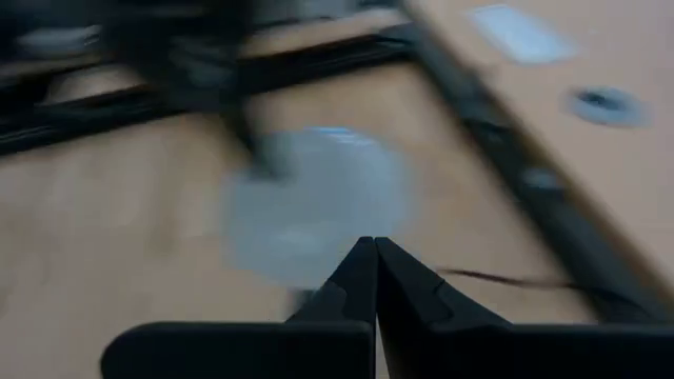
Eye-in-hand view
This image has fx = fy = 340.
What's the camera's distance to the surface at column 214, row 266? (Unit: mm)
Roughly 327 mm from the viewpoint.

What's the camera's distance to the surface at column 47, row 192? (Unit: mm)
Roughly 419 mm from the viewpoint.

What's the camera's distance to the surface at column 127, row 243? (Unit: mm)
Roughly 356 mm from the viewpoint.

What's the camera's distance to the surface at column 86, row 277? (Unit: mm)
Roughly 335 mm from the viewpoint.

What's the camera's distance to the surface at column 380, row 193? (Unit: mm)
Roughly 364 mm from the viewpoint.

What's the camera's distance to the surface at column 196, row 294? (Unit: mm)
Roughly 312 mm from the viewpoint.

